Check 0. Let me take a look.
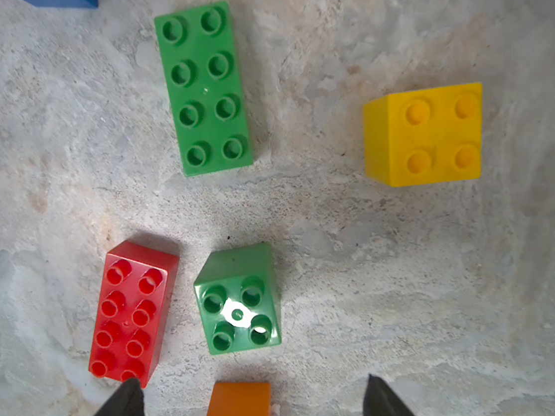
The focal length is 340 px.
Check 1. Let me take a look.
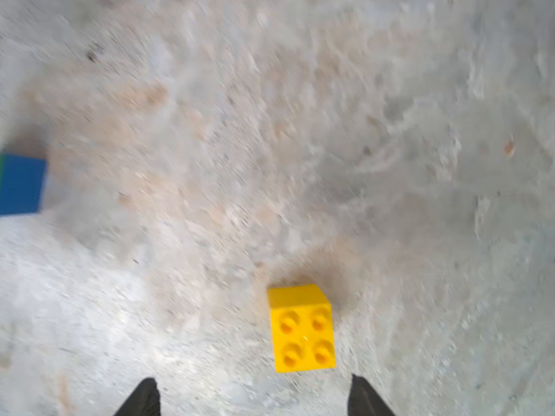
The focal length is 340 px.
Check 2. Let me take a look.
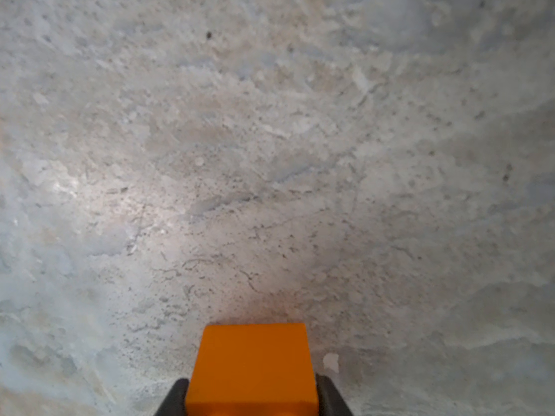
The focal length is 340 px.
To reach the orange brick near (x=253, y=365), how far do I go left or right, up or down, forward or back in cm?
right by 0.1 cm, up by 1.1 cm, back by 0.1 cm
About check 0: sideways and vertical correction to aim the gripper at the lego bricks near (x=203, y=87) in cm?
left by 2.1 cm, up by 6.4 cm
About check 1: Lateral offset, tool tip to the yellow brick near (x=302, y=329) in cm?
right by 2.7 cm
